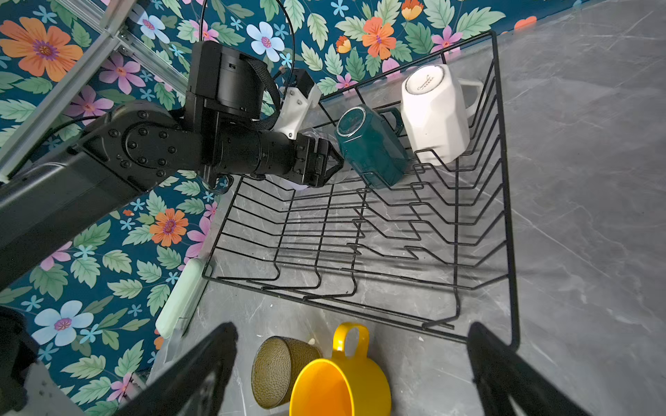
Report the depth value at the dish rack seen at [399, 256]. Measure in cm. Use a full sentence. Measured from the camera, the dish rack seen at [399, 256] is 35.4 centimeters away.
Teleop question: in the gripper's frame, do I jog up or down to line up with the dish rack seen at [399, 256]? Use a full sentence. To aim directly at the dish rack seen at [399, 256], the end effector must shift, in its own frame, down.
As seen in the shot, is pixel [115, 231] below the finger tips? No.
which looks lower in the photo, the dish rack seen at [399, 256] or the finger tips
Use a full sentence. The finger tips are lower in the photo.
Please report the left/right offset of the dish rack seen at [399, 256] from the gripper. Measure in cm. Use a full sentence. The arm's lateral step to align the jaws with the dish rack seen at [399, 256] is 8.0 centimeters right.
